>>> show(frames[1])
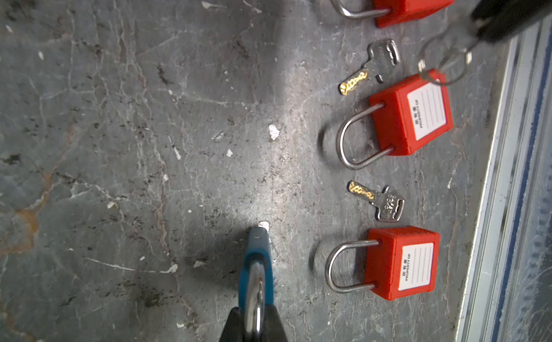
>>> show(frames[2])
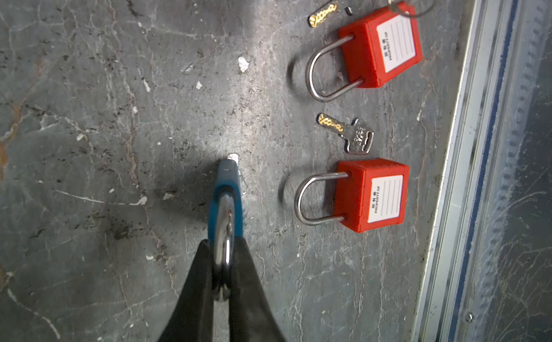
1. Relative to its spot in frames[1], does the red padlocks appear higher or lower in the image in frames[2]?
Higher.
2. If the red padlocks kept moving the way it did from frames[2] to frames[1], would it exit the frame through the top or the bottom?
The bottom.
